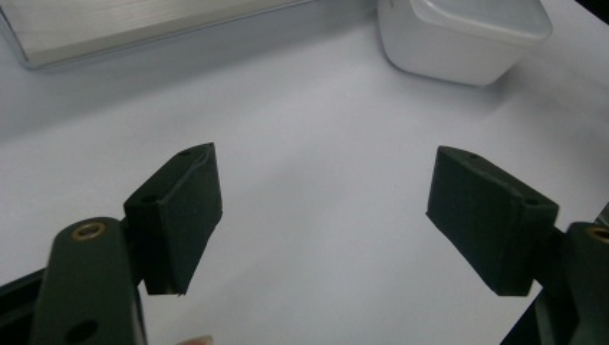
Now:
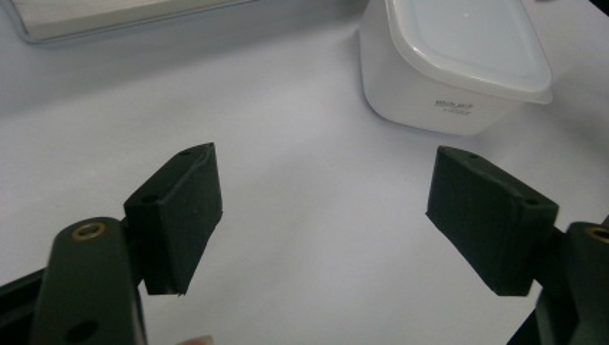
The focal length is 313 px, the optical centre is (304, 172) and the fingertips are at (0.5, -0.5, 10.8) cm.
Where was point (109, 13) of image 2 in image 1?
[106, 37]
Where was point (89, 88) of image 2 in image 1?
[88, 109]
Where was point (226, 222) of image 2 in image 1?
[227, 224]
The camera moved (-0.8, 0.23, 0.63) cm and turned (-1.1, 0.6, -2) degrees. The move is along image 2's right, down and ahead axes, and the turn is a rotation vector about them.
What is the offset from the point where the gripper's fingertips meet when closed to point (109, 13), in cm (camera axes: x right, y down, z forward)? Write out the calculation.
In image 1: (106, 37)
Lens distortion: small
With the camera's turn undone = (106, 37) rotated by (1.1, -0.6, 2) degrees = (105, 22)
Parallax in y = 22 − 13 = 9 px, too small to triangulate
Estimated depth ≈ 19.4 cm
Right of the camera ≈ -12.2 cm
Down from the camera ≈ -10.0 cm
From the fingertips = (right, down, depth) − fingertips = (-12.2, -10.0, 19.4) − (0.5, -0.5, 10.8) = (-12.7, -9.5, 8.6) cm
Between the fingers? no
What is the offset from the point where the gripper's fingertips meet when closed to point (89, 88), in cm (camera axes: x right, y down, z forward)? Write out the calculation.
In image 1: (88, 109)
Lens distortion: small
With the camera's turn undone = (88, 109) rotated by (1.1, -0.6, 2) degrees = (85, 95)
Parallax in y = 95 − 88 = 7 px, too small to triangulate
Estimated depth ≈ 18.2 cm
Right of the camera ≈ -12.6 cm
Down from the camera ≈ -5.0 cm
From the fingertips = (right, down, depth) − fingertips = (-12.6, -5.0, 18.2) − (0.5, -0.5, 10.8) = (-13.1, -4.5, 7.4) cm
Between the fingers? no
